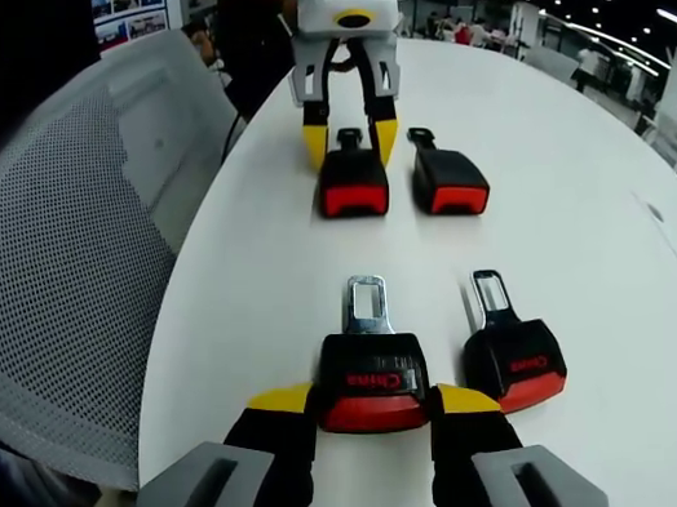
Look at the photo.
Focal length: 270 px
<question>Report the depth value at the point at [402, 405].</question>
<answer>9.7 cm</answer>
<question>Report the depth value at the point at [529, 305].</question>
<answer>15.1 cm</answer>
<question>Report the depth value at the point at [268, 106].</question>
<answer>39.8 cm</answer>
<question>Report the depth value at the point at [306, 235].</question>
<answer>20.4 cm</answer>
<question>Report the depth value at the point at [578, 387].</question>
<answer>10.8 cm</answer>
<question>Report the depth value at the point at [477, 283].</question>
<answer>15.5 cm</answer>
